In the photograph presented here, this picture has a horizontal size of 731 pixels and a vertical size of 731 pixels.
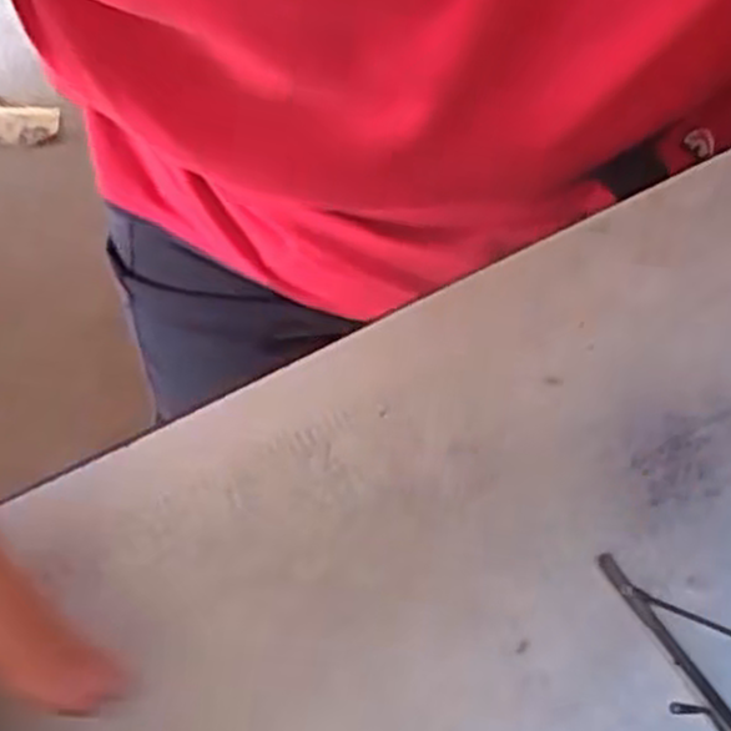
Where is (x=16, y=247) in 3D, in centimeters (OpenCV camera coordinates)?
(-39.5, -13.8, 119.1)

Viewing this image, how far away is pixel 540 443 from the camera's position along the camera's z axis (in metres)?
0.295

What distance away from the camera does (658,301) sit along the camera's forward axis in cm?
29.7

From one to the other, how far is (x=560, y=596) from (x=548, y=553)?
13 mm

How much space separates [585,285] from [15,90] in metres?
1.099

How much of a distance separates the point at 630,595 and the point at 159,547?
144 mm

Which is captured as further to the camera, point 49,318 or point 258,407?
point 49,318

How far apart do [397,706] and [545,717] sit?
0.143 ft

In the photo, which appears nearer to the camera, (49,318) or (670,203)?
(670,203)

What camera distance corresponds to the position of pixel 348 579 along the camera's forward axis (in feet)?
0.975

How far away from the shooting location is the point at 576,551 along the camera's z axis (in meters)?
0.287

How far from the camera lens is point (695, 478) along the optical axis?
28.4cm

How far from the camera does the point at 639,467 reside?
0.946 ft

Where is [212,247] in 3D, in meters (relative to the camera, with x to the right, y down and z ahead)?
(-0.064, -0.051, 0.431)

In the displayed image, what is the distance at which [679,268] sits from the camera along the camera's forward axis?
0.297 meters

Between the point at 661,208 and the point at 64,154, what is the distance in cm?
104.7

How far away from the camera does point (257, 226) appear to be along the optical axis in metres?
0.396

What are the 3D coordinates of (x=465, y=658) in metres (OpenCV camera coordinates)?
(0.031, 0.087, 0.286)

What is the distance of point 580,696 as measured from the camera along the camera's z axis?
0.279m

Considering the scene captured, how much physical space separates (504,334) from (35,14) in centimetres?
20.4
